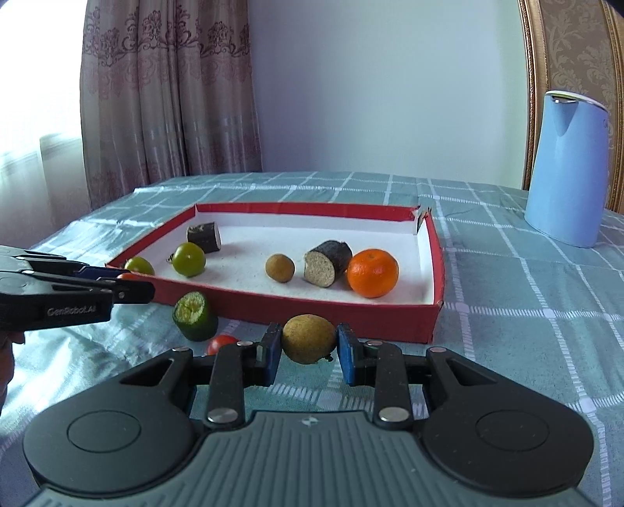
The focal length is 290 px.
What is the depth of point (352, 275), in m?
0.24
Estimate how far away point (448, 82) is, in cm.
83.1
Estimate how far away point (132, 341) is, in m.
0.20
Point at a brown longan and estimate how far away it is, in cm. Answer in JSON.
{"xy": [309, 338], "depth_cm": 12.9}
